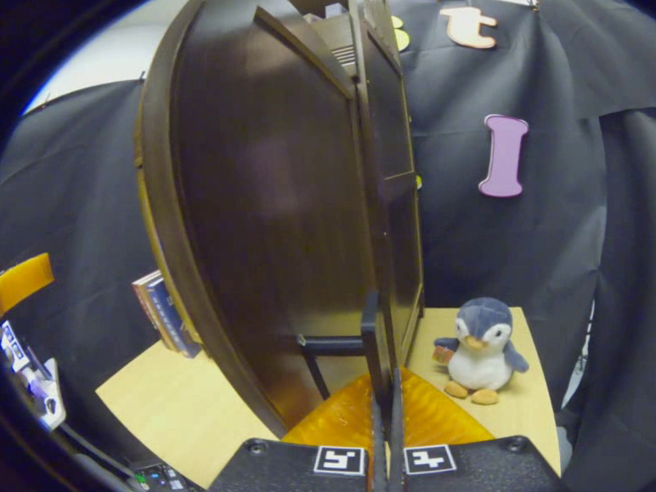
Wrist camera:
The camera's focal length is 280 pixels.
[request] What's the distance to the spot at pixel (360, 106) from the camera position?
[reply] 28.0 centimetres.
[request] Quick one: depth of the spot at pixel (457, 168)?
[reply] 69.1 centimetres.
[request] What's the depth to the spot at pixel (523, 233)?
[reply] 66.8 centimetres.
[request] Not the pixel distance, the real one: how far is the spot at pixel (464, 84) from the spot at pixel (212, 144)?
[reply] 83.7 centimetres.
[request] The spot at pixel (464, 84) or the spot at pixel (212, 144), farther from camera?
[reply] The spot at pixel (464, 84).
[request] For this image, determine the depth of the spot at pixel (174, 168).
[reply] 7.7 centimetres.
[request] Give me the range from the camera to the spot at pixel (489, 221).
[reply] 70.1 centimetres.
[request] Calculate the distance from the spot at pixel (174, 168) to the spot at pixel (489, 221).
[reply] 82.1 centimetres.
